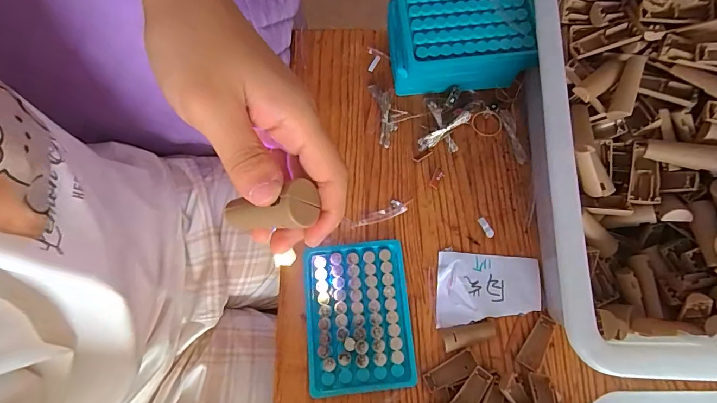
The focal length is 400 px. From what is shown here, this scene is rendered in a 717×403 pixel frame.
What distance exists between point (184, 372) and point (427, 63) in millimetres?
370

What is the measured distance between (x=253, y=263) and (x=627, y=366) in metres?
0.348

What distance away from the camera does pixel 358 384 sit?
0.358 metres

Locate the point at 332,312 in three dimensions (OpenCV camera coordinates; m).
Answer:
(-0.024, 0.103, 0.374)

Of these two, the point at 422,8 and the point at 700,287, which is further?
the point at 422,8

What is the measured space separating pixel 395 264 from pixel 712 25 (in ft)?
1.012

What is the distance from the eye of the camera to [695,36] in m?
0.281

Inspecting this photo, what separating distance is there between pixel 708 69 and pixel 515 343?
0.268 meters

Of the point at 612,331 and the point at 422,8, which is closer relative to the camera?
the point at 612,331

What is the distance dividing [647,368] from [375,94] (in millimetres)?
339

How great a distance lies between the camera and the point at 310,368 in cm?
36.3

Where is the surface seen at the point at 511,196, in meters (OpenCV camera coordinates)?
(0.160, -0.006, 0.407)

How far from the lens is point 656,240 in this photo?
0.315 meters

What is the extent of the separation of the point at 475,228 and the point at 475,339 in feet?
0.351

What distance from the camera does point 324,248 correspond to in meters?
0.391

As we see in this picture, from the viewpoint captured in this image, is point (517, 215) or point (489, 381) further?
point (517, 215)

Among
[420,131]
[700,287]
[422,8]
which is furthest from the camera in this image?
[420,131]

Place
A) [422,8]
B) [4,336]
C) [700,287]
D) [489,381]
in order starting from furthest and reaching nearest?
[422,8] > [489,381] > [700,287] > [4,336]

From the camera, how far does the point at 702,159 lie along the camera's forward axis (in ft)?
0.915

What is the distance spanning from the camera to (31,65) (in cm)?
35.6

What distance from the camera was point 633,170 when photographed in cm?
30.5

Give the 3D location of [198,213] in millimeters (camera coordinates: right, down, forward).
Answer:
(-166, 13, 423)

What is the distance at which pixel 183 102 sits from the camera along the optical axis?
0.165m
